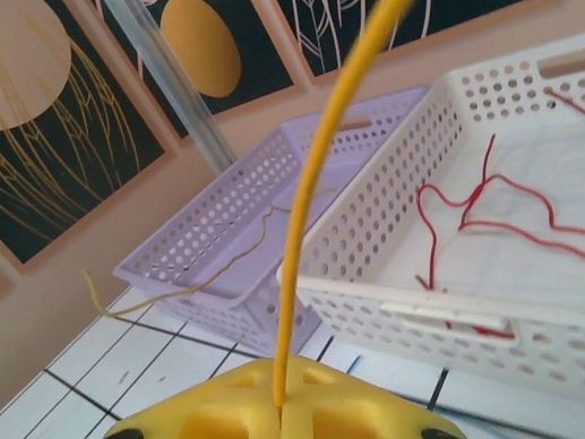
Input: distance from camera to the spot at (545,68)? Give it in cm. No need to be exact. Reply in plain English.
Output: Somewhere near 44 centimeters.
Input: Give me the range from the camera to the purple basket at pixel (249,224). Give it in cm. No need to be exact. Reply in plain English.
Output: Maybe 62 centimeters.
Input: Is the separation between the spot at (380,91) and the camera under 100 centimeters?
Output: yes
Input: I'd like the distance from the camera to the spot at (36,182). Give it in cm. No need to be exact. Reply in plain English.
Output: Roughly 65 centimeters from the viewpoint.
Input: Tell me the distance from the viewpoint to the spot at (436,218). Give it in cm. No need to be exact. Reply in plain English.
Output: Somewhere near 42 centimeters.
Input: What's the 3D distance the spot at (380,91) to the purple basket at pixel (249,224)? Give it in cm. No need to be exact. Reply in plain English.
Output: About 26 centimeters, straight-line.
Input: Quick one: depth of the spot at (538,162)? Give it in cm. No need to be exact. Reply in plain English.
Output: The spot at (538,162) sits about 42 centimeters away.
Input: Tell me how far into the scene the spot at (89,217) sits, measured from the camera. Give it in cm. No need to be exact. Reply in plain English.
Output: Close to 71 centimeters.
